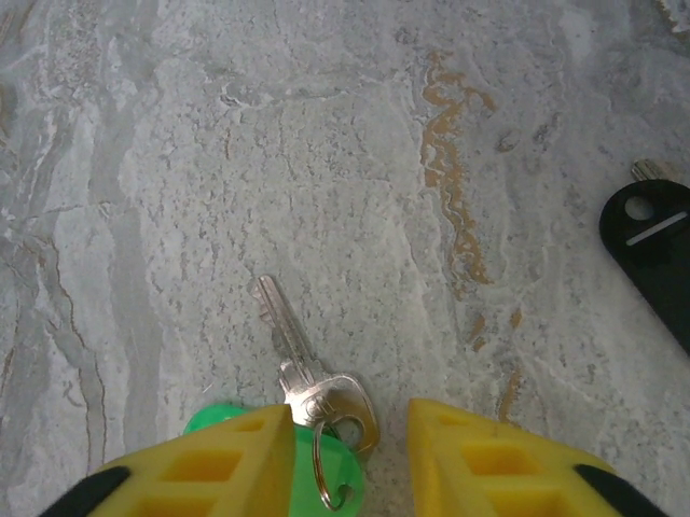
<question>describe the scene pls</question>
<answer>Yellow gripper fingers with dark parts on their outer sides are over a grey, stone-look surface with brown streaks. A silver key on a ring with a green tag lies by the fingers, partly hidden by them. A black object with a hole and a pale slot is at the right edge, with a bit of metal showing at its top.</answer>
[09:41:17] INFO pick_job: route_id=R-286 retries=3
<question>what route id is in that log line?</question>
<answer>R-286</answer>
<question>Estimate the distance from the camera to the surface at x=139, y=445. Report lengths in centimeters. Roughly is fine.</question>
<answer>11</answer>
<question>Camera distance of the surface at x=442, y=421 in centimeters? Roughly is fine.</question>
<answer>8</answer>
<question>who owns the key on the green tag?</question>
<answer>Can't tell who owns it from the photo.</answer>
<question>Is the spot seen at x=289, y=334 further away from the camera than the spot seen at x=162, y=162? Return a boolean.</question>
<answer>false</answer>
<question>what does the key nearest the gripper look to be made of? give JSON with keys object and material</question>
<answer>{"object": "key", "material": "metal"}</answer>
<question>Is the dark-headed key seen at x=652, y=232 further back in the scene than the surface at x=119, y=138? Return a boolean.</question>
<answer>false</answer>
